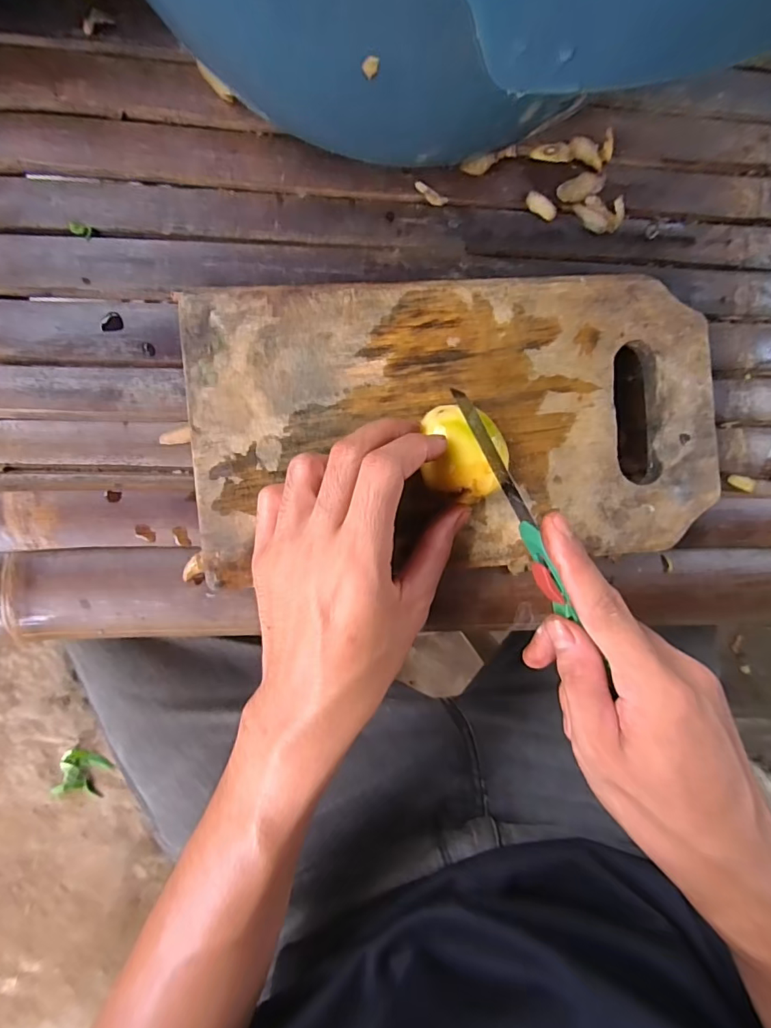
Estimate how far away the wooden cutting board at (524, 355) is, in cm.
26.5
